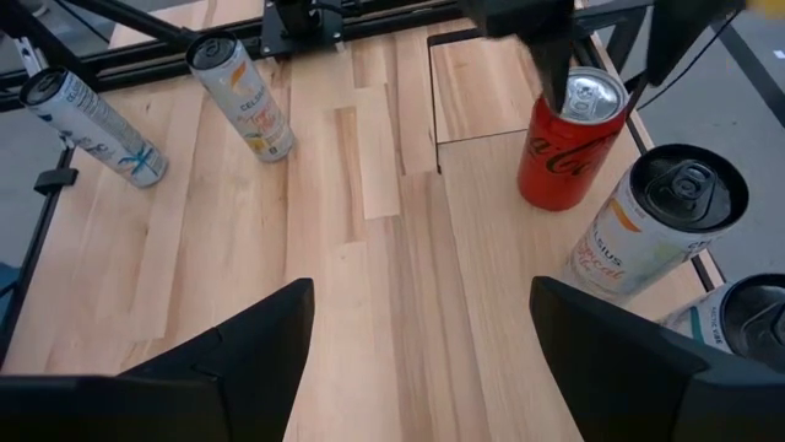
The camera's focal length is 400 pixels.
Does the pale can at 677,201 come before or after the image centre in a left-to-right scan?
After.
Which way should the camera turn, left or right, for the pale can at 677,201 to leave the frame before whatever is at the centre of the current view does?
Left.
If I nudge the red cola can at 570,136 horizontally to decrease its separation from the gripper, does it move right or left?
Left.
